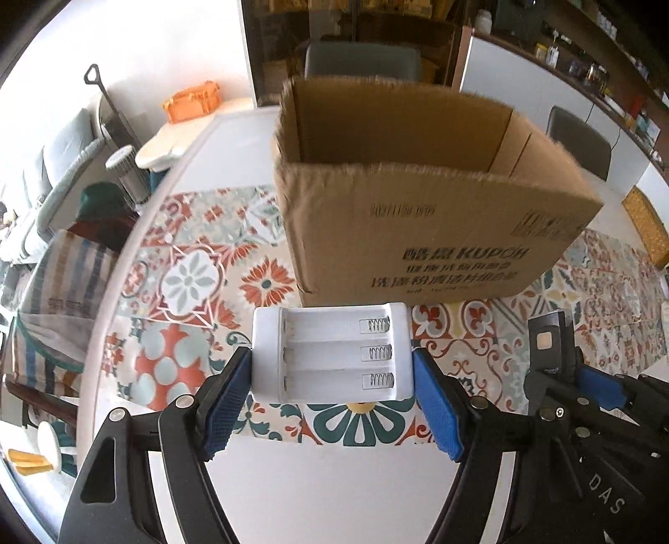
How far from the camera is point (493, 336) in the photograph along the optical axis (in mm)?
214

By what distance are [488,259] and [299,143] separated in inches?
7.50

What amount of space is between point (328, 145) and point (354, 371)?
207mm

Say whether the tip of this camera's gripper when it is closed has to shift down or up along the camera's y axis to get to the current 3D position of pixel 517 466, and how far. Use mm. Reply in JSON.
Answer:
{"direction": "down", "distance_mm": 28}

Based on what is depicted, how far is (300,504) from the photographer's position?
0.490ft

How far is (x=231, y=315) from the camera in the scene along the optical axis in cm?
23.0

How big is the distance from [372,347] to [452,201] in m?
0.079

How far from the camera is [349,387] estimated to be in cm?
10.9

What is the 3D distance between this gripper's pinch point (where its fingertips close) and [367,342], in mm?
24

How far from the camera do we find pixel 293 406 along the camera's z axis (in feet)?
0.626

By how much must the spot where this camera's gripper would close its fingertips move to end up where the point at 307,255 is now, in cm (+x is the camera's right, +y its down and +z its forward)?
(-1.3, -5.1, 1.3)

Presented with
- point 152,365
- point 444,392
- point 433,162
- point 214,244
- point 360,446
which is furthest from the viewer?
point 214,244

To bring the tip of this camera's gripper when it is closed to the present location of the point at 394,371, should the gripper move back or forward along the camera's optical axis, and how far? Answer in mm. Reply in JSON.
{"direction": "back", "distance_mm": 22}

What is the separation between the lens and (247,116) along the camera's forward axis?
446 millimetres

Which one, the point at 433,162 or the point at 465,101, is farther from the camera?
the point at 433,162

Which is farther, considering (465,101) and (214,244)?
(214,244)

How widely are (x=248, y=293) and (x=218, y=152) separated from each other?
0.971 feet

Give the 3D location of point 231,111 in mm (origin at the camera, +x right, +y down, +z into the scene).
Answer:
(-508, -877, 1012)

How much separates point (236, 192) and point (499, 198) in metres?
0.310

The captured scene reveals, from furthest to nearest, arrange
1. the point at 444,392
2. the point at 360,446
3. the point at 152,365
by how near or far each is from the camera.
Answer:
the point at 152,365 → the point at 360,446 → the point at 444,392

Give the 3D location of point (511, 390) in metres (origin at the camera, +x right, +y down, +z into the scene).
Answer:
(0.172, 0.101, 0.187)

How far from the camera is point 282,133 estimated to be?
0.113 metres

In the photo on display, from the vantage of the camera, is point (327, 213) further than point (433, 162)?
No

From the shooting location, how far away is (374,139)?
0.717ft

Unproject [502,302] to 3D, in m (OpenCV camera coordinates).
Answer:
(0.184, 0.019, 0.233)

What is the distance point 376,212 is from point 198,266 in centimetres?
22.0

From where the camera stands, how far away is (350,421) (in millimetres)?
184
